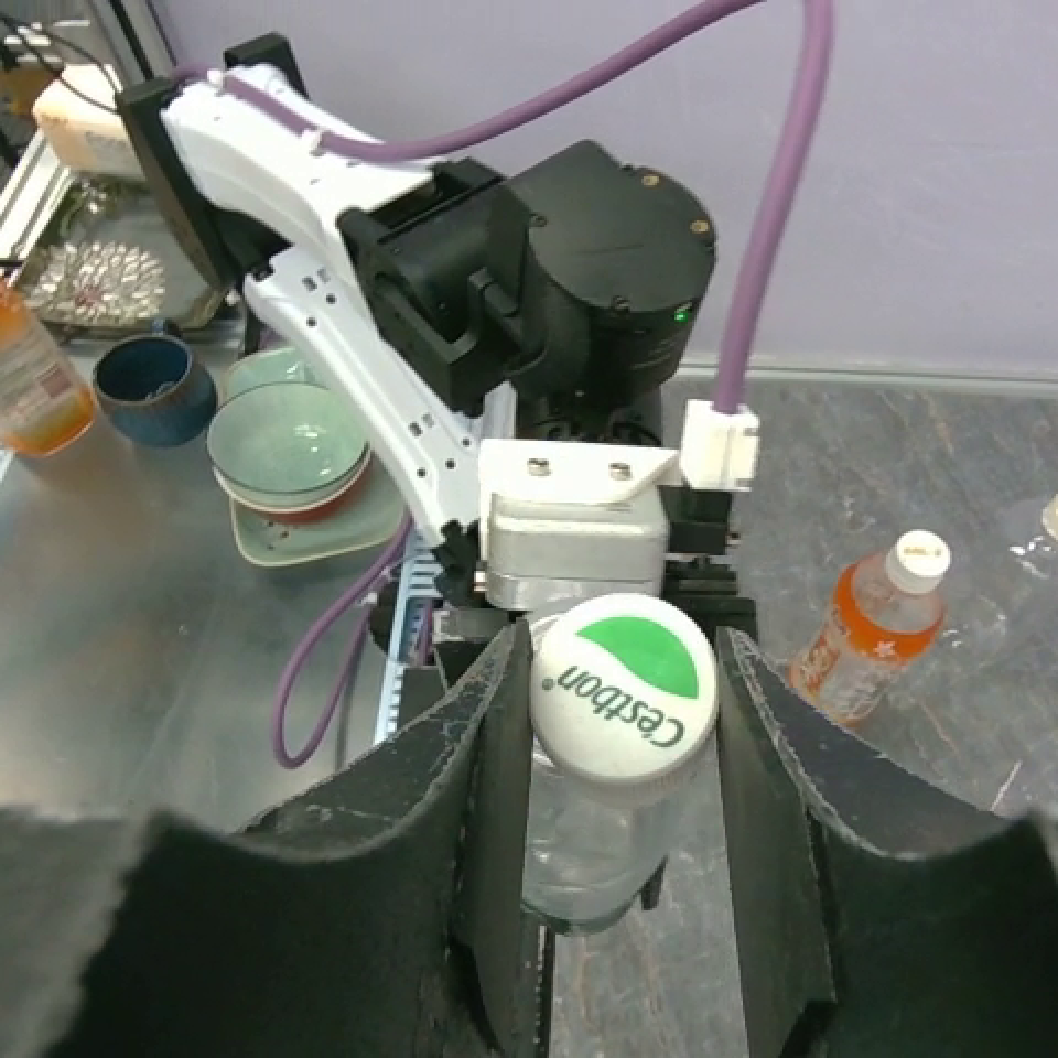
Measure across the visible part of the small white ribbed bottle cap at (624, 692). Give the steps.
Real size ≈ 3.3 cm
Opposite edges: (624, 594), (624, 807)
Size in pixels = 807 - 594 = 213 px
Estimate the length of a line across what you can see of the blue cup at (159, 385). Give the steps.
Real size ≈ 8.4 cm
Opposite edges: (117, 428), (192, 353)
Size in pixels = √((192 - 117)² + (428 - 353)²) = 106 px
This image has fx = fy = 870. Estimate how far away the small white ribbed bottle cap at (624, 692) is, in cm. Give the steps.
Depth = focal length × real size / size in pixels = 870 × 3.3 / 213 = 13.5 cm
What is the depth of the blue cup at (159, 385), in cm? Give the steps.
Depth = focal length × real size / size in pixels = 870 × 8.4 / 106 = 68.9 cm
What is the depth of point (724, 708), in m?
0.126
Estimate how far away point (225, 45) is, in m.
0.605
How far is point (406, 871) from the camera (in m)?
0.061
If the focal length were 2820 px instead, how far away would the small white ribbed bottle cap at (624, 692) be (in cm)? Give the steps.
Depth = focal length × real size / size in pixels = 2820 × 3.3 / 213 = 43.7 cm
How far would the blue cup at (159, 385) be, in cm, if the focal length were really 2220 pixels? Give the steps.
Depth = focal length × real size / size in pixels = 2220 × 8.4 / 106 = 175.9 cm
